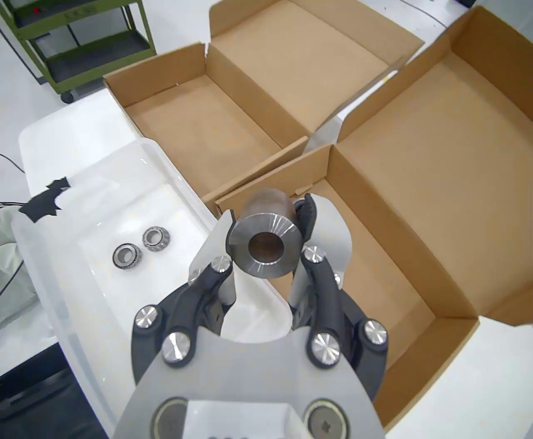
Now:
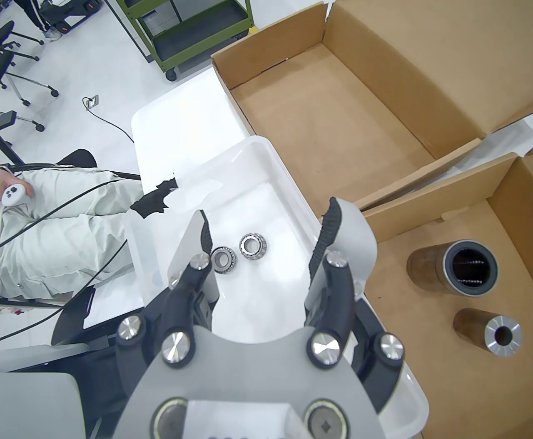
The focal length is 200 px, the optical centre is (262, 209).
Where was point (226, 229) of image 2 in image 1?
[128, 229]
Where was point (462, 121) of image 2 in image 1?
[297, 126]
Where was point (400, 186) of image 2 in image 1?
[257, 169]
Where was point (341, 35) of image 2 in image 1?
[218, 68]
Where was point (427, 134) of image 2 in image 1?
[282, 138]
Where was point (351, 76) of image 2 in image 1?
[229, 100]
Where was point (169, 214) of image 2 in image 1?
[63, 219]
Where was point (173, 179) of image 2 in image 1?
[64, 179]
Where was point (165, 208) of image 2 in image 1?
[58, 209]
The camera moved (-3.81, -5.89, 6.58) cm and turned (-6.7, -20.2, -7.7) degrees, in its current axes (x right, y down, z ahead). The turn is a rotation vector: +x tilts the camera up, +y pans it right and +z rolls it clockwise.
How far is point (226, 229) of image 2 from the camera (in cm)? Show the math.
Match in image 1: (128, 229)
Lens distortion: small
Without the rotation = (128, 229) rotated by (6.7, 20.2, 7.7) degrees = (214, 193)
Shift in y = 193 − 229 = -36 px
Pixels from centre = 193 − 209 = -16 px
Depth = (focal length × move down − pixels from centre × move ahead) / shift = (200 × (-5.89) − (-16) × 6.58) / (-36) = (-1178 − (-105.28)) / (-36) = -1072.72 / (-36) = 29.8 cm
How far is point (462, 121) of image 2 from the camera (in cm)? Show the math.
Match in image 1: (297, 126)
Lens distortion: too large to triangulate
Depth ≈ 20.3 cm
